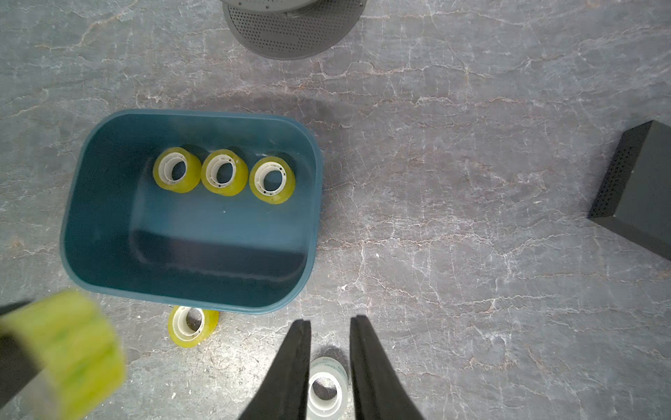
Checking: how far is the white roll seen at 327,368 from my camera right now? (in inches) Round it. 9
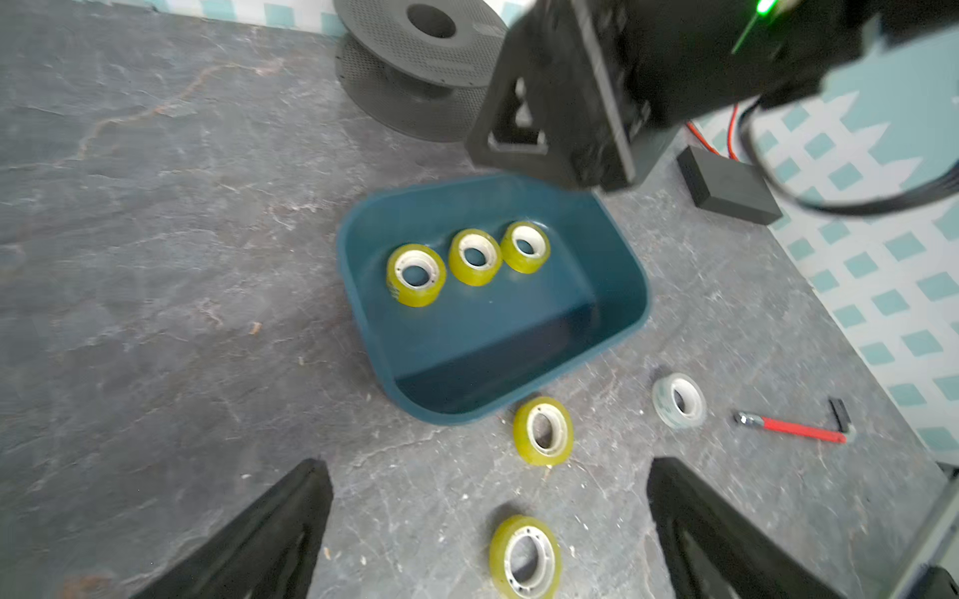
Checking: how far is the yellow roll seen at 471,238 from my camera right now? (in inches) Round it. 12
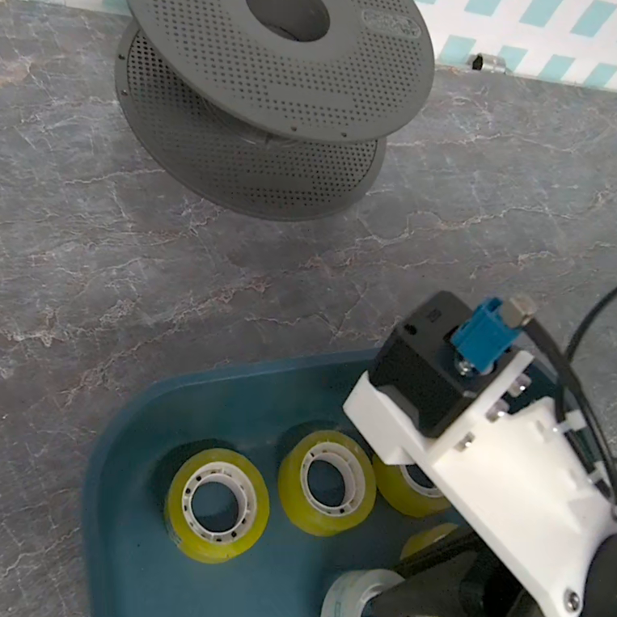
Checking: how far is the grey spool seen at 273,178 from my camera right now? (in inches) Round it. 14
